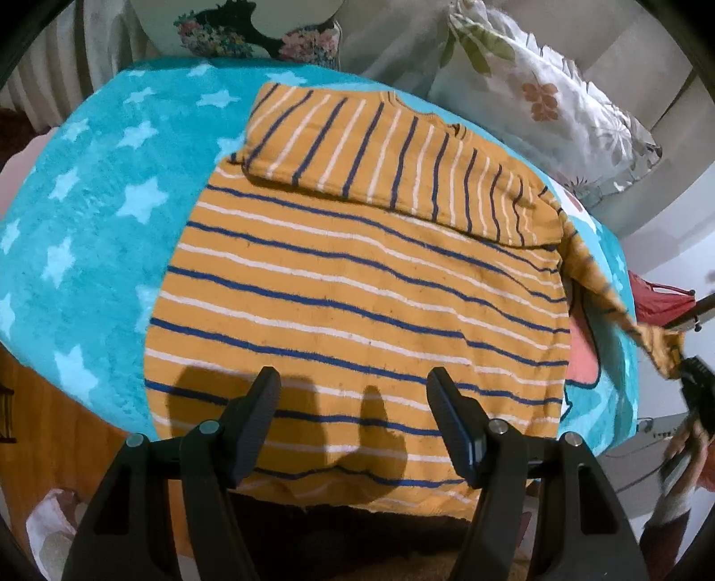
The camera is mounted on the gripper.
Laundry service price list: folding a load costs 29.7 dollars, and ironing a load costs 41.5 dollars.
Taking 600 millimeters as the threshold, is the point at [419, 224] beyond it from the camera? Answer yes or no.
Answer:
no
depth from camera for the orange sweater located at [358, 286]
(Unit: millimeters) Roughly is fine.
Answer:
206
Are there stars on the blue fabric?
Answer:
Yes, there are.
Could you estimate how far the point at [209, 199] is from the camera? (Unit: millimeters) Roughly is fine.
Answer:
201
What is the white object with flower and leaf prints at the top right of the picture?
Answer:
A pillow
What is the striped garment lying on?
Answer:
It is lying on a blue bed cover with a star pattern.
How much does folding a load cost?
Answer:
29.7 dollars
